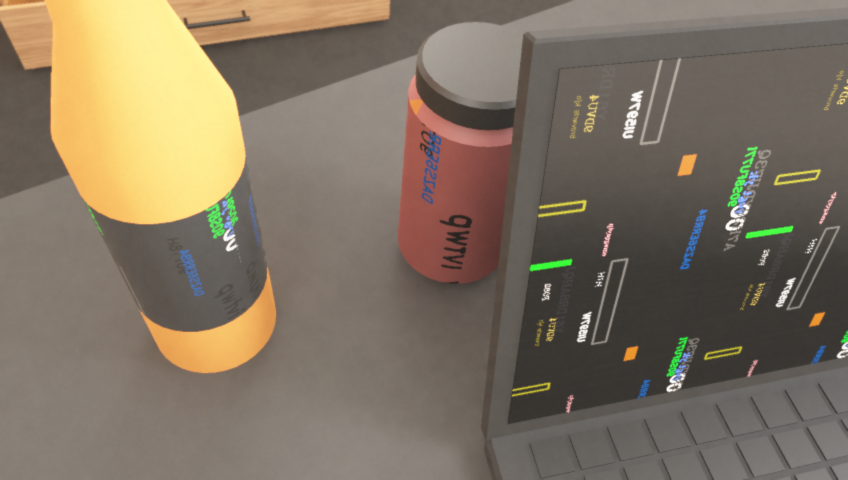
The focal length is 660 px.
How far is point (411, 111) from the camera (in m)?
0.283
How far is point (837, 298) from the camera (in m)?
0.293
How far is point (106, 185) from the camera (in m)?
0.210
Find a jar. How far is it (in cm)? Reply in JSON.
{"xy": [458, 151], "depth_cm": 27.4}
